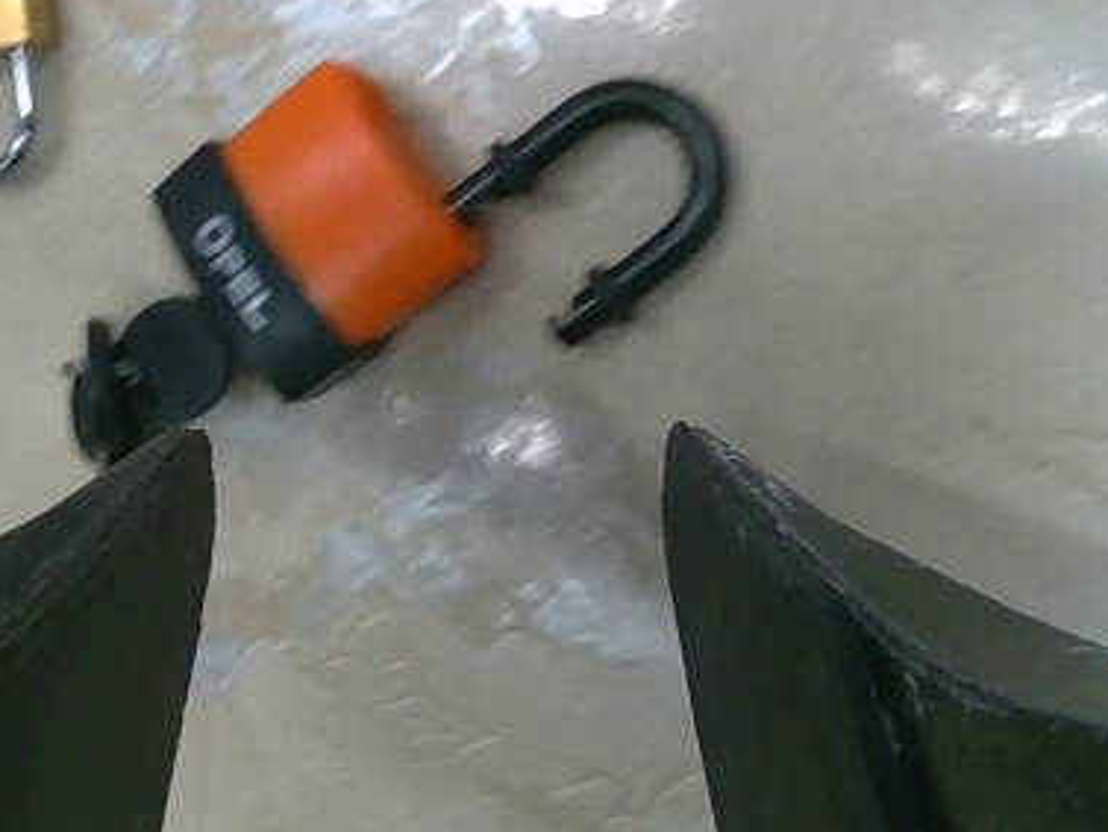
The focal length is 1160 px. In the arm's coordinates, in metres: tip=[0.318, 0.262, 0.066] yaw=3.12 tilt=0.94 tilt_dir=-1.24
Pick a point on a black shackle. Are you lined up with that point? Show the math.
Black shackle: at (612, 289)
Where the gripper would land if it went straight down: (565, 415)
Offset right in the picture ≈ 0.012 m
Offset up in the picture ≈ 0.021 m
Picture right, in the arm's axes = (cos(yaw), sin(yaw)) = (cos(3.12), sin(3.12)) = (-1.000, 0.022)
Picture up, in the arm's axes = (-sin(yaw), cos(yaw)) = (-0.022, -1.000)
Move = offset right · picture right + offset up · picture up = 0.012 · (-1.000, 0.022) + 0.021 · (-0.022, -1.000) = (-0.012, -0.021) m
Target = tip + move = (0.318, 0.262) + (-0.012, -0.021) = (0.306, 0.241) m
Distance to move = √((-0.012)² + (-0.021)²) = 0.024 m
Lined up (within 0.02 m)? 0.024 ≥ 0.02, so no
